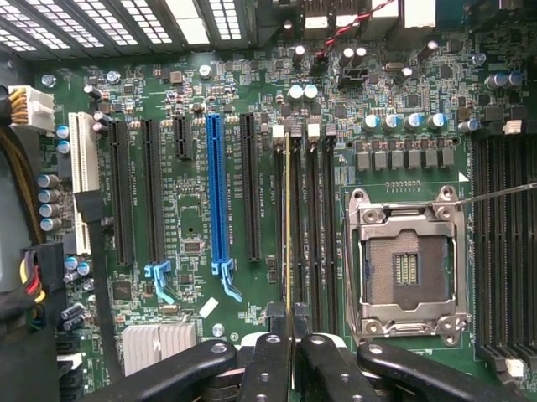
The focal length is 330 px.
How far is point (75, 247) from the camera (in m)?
0.208
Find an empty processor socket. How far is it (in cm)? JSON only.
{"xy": [406, 268], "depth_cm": 20.7}
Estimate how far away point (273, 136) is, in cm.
18.9
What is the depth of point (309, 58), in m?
0.205
